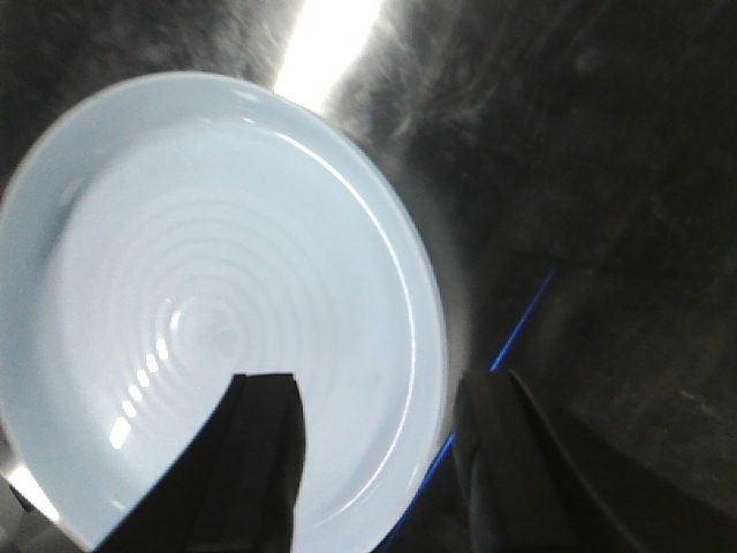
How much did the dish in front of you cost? I can't tell from the photo.
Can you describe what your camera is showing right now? An empty, pale round plate with concentric rings lies on a dark, shiny surface with a thin blue line beside it, and two black gripper fingers reach in from the bottom.
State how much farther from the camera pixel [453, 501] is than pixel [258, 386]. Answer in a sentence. The difference in camera distance, pixel [453, 501] minus pixel [258, 386], is 10.0 cm.
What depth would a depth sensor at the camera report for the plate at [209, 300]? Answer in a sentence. Along the camera's viewing axis, the plate at [209, 300] is 22.0 cm out.
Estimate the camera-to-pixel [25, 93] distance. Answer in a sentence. Along the camera's viewing axis, pixel [25, 93] is 24.2 cm out.
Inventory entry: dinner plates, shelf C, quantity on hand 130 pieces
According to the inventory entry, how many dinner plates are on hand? The entry lists 130 pieces on hand.
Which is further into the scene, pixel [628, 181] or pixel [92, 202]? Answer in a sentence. Of pixel [628, 181] and pixel [92, 202], the camera is farther from pixel [92, 202].
